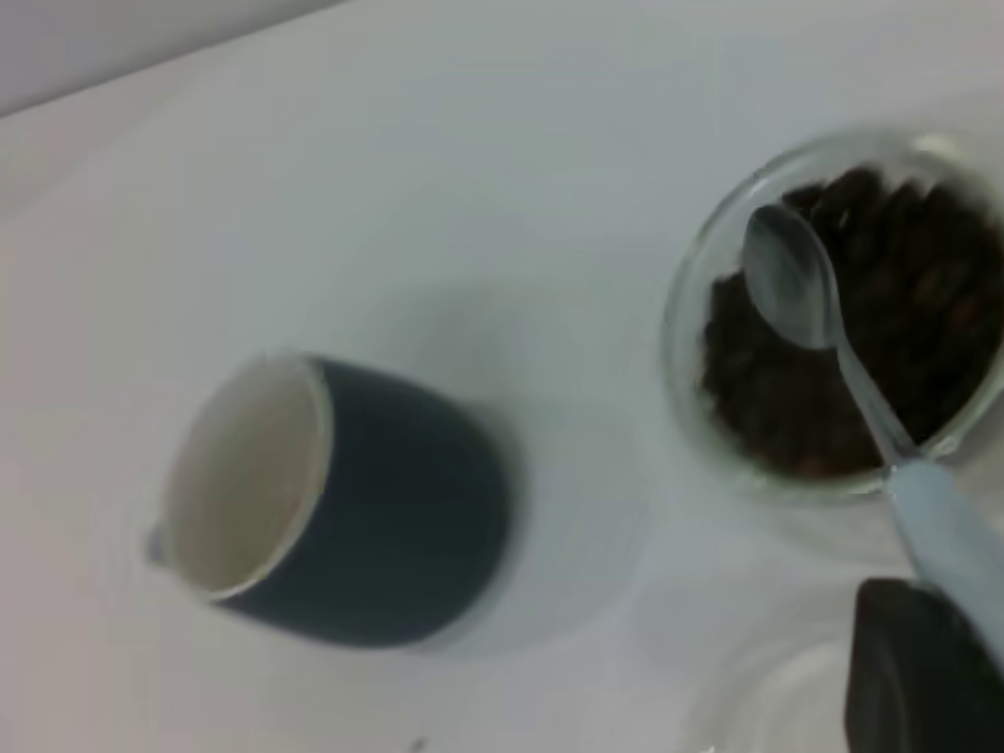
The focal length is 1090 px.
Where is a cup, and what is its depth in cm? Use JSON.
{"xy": [335, 501], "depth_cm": 31.9}
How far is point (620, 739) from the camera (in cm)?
32.9
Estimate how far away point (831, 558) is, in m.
0.307
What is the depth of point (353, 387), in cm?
34.2
